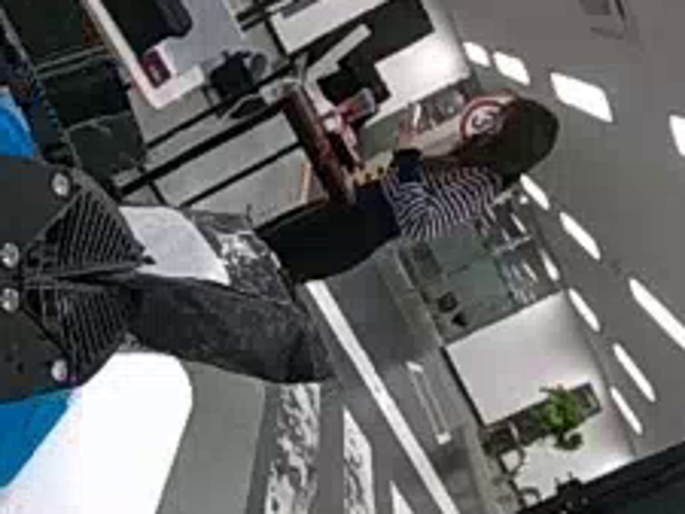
<question>What's the camera's distance to pixel (x=354, y=399)? No need to be exact.</question>
<answer>4.7 m.</answer>
<question>Depth comparison between pixel (x=92, y=427) and pixel (x=220, y=506): which is farther?</question>
<answer>Pixel (x=220, y=506).</answer>
<question>Checking: how far is pixel (x=628, y=16) from my camera right now? No need to be exact.</question>
<answer>4.0 m.</answer>
<question>What distance separates pixel (x=561, y=494) from the camera? No need to be exact.</question>
<answer>1.7 m.</answer>
<question>How far does the camera sit from pixel (x=631, y=506)? No need to be exact.</question>
<answer>1.7 m.</answer>
